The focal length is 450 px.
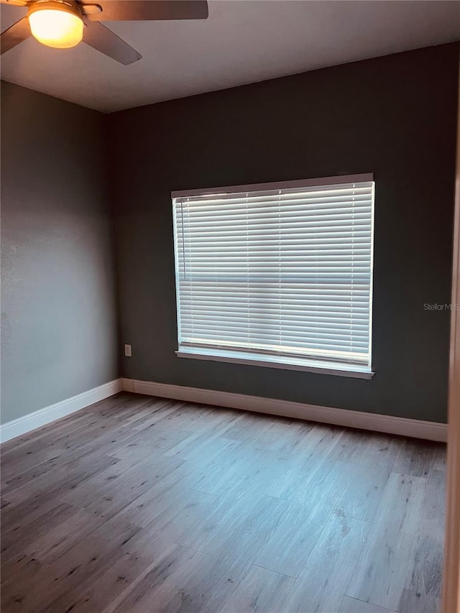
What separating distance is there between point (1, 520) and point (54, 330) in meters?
1.73

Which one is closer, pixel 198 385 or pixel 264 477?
pixel 264 477

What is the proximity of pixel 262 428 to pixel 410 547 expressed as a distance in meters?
1.53

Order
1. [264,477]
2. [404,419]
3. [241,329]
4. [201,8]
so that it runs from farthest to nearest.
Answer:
[241,329] > [404,419] > [264,477] > [201,8]

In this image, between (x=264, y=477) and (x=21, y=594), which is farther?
(x=264, y=477)

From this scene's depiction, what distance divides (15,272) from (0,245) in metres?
0.23

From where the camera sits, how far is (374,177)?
3193 mm

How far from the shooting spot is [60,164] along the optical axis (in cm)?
379

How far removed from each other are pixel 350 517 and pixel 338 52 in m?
2.90

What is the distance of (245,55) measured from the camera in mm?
3033

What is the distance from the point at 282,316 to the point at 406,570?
6.77 ft

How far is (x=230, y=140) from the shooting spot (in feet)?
12.1

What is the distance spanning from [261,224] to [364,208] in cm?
83

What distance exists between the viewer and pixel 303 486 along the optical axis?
2.64m

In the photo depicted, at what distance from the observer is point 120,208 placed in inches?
171

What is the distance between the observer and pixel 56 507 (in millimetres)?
2494

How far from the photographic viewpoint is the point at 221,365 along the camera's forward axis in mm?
3988

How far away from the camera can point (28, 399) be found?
3566mm

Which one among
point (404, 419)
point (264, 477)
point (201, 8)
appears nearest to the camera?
point (201, 8)

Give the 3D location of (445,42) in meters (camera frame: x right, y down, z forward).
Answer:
(1.39, -1.70, 2.88)

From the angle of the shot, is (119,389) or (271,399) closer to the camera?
(271,399)

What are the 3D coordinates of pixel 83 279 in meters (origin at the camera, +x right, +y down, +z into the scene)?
(-1.34, -0.25, 4.07)

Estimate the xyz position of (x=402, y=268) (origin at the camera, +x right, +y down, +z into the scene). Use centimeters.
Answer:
(122, -27, 317)
